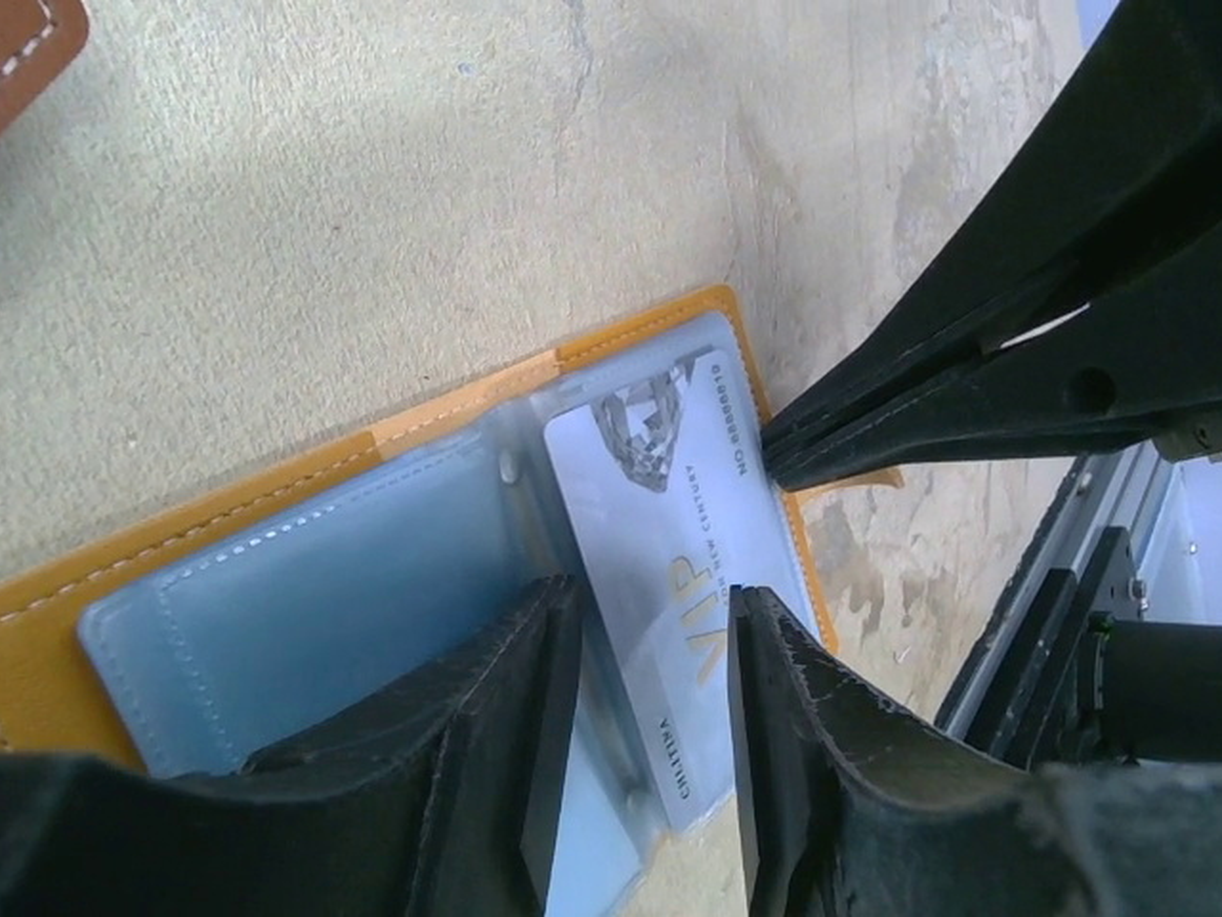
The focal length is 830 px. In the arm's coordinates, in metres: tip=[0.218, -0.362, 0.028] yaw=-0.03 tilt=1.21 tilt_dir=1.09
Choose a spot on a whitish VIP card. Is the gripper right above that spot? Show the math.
Whitish VIP card: at (678, 520)
Going straight down, the gripper lands at: (609, 598)
Error right in the picture ≈ 0.018 m
Error up in the picture ≈ 0.016 m
Picture right, in the arm's axes = (cos(yaw), sin(yaw)) = (cos(-0.03), sin(-0.03)) = (1.000, -0.030)
Picture up, in the arm's axes = (-sin(yaw), cos(yaw)) = (0.030, 1.000)
Move = error right × picture right + error up × picture up = 0.018 × (1.000, -0.030) + 0.016 × (0.030, 1.000) = (0.018, 0.015) m
New position = tip + move = (0.218, -0.362) + (0.018, 0.015) = (0.236, -0.347) m
Distance to move = √(0.018² + 0.015²) = 0.023 m
Lined up (within 0.02 m)? 0.023 ≥ 0.02, so no
